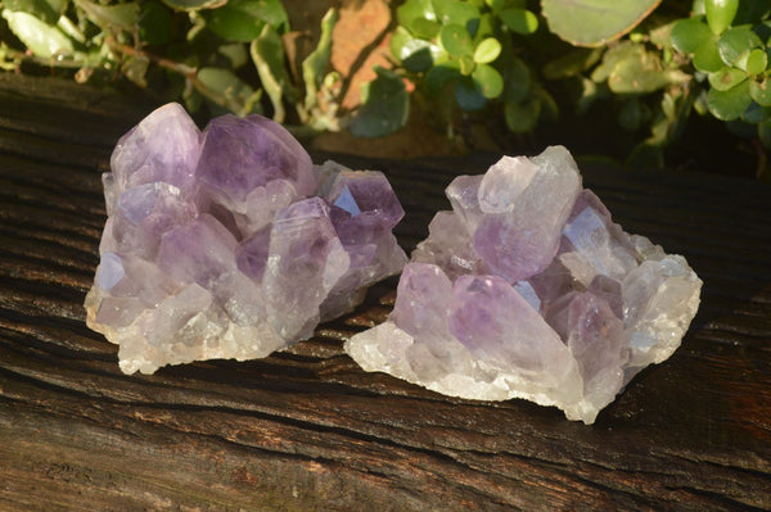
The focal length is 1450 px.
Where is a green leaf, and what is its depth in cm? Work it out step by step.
Location: (319, 59)
Opposite edges: (306, 108), (332, 9)
Size in pixels = sqrt((332 - 306)^2 + (108 - 9)^2) = 102 px
Physical size ≈ 4.3 cm
Distance from the camera = focal length * physical size / size in pixels = 1450 * 4.3 / 102 = 61.1 cm
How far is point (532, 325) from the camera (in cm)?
45.8
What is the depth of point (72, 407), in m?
0.47
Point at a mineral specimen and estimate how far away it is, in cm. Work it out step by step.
Location: (531, 295)
Opposite edges: (346, 344), (698, 280)
Size in pixels = sqrt((698 - 346)^2 + (344 - 280)^2) = 358 px
Physical size ≈ 11.7 cm
Distance from the camera = focal length * physical size / size in pixels = 1450 * 11.7 / 358 = 47.4 cm
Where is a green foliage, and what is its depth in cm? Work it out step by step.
Location: (382, 105)
Opposite edges: (366, 136), (397, 75)
Size in pixels = sqrt((397 - 366)^2 + (136 - 75)^2) = 68 px
Physical size ≈ 2.9 cm
Distance from the camera = focal length * physical size / size in pixels = 1450 * 2.9 / 68 = 61.8 cm
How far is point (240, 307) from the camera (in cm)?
48.4
